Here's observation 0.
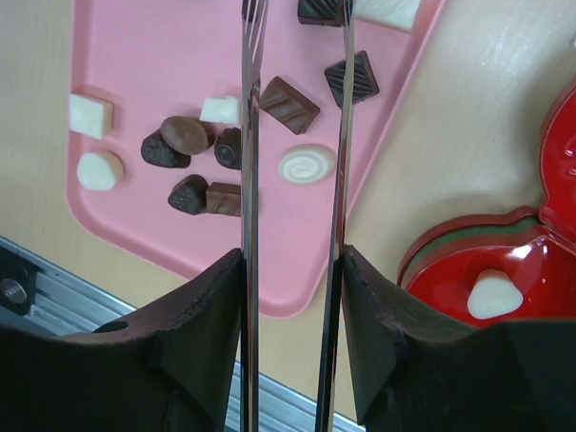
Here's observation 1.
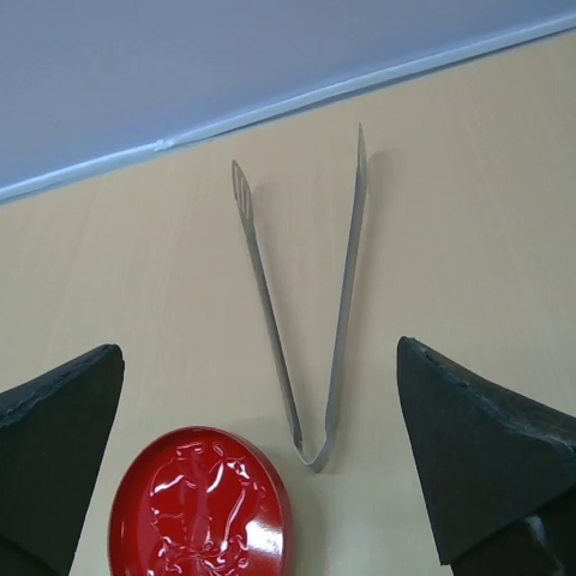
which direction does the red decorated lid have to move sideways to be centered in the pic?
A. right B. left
A.
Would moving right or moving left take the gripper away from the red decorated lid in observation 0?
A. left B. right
A.
